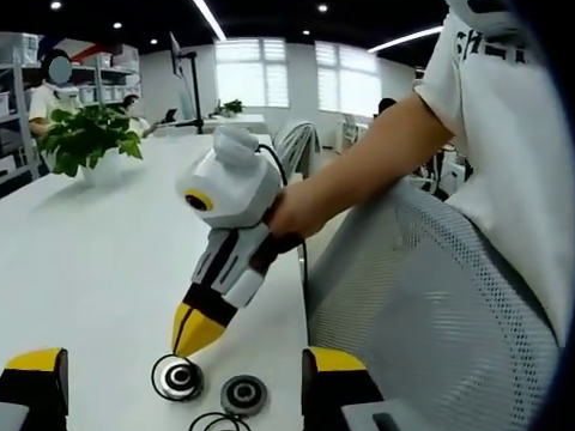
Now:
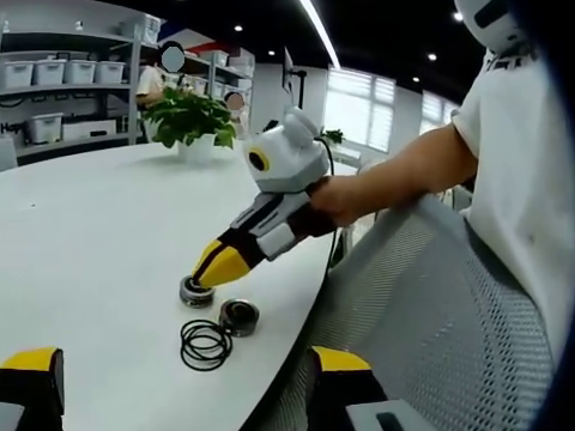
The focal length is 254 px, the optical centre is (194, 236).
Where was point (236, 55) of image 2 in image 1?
[119, 53]
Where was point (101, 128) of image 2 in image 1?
[0, 168]
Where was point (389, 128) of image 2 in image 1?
[286, 84]
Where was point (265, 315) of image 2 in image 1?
[266, 376]
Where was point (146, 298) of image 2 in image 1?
[129, 411]
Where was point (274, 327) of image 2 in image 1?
[282, 385]
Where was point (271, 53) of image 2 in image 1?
[153, 41]
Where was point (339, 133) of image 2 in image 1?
[237, 102]
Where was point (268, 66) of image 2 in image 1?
[153, 55]
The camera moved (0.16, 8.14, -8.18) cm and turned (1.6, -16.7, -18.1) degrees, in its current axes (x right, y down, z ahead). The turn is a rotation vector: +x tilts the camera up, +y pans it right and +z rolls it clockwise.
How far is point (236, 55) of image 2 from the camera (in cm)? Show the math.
Same point in image 1: (119, 53)
Lens distortion: too large to triangulate
Estimated depth: about 379.0 cm
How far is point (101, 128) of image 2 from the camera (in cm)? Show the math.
Same point in image 1: (0, 168)
Lens distortion: too large to triangulate
Estimated depth: about 244.6 cm
